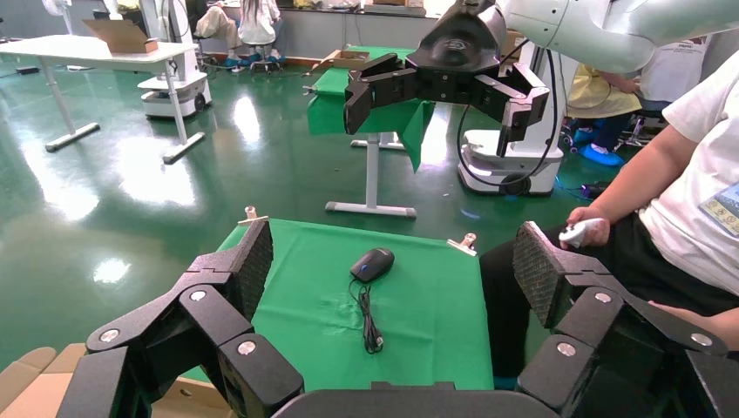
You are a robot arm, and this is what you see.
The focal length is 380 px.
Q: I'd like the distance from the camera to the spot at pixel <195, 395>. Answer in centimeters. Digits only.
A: 50.6
